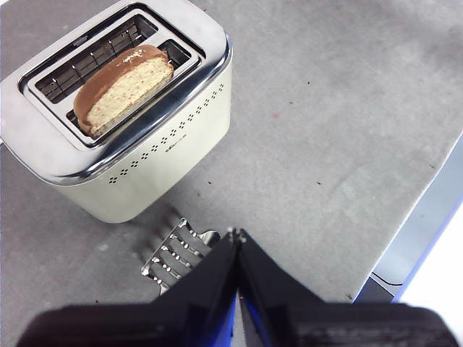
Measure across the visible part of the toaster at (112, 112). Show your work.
True span ≈ 25.0 cm
Opposite edges: (35, 175), (220, 26)
Apparent span = √((220 − 35)² + (175 − 26)²) = 238 px
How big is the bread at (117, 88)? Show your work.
True span ≈ 10.2 cm
Opposite edges: (78, 119), (164, 52)
Apparent span = √((164 − 78)² + (119 − 52)²) = 109 px
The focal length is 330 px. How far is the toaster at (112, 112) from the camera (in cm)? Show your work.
Distance = focal length × true span / apparent span = 330 × 25.0 / 238 = 34.7 cm
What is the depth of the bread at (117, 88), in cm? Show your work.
Distance = focal length × true span / apparent span = 330 × 10.2 / 109 = 30.9 cm
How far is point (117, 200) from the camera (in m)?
0.380
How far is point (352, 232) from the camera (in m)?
0.475
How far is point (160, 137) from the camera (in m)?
0.347
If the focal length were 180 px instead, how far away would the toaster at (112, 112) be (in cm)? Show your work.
Distance = focal length × true span / apparent span = 180 × 25.0 / 238 = 18.9 cm
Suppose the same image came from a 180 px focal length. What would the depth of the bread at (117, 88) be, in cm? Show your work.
Distance = focal length × true span / apparent span = 180 × 10.2 / 109 = 16.8 cm
